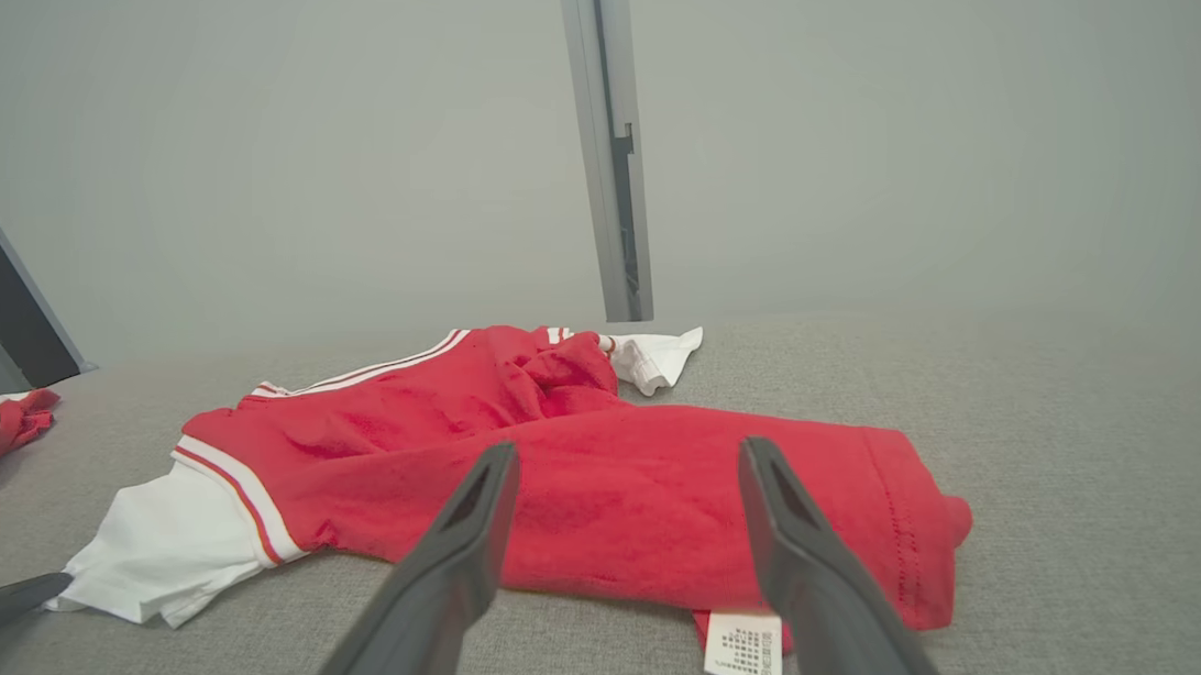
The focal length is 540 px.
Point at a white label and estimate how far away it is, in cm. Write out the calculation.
Position in the image: (746, 651)
Edge pixels: (704, 651), (782, 655)
Size in pixels = √((782 - 704)² + (655 - 651)²) = 78 px
True size ≈ 2.6 cm
Distance from the camera = focal length · true size / size in pixels = 540 · 2.6 / 78 = 18.0 cm
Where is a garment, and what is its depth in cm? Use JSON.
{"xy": [598, 462], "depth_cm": 24.0}
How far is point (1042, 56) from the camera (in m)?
0.550
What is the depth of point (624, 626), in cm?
20.9
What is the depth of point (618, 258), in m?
0.743
